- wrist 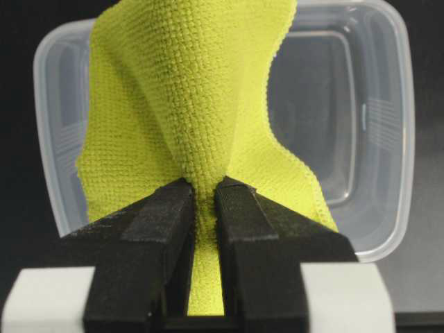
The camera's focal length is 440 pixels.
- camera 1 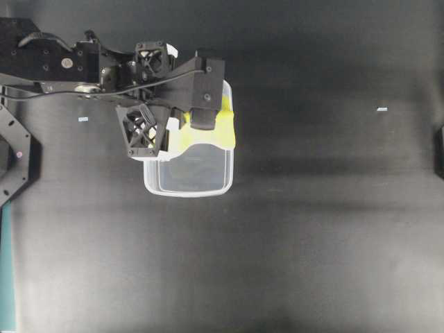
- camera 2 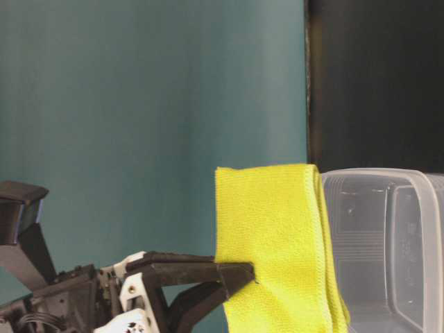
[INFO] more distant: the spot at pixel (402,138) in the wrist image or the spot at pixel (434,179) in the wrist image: The spot at pixel (434,179) in the wrist image
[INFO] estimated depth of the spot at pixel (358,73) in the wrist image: 28.6 centimeters
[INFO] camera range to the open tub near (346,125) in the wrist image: 29.8 centimeters
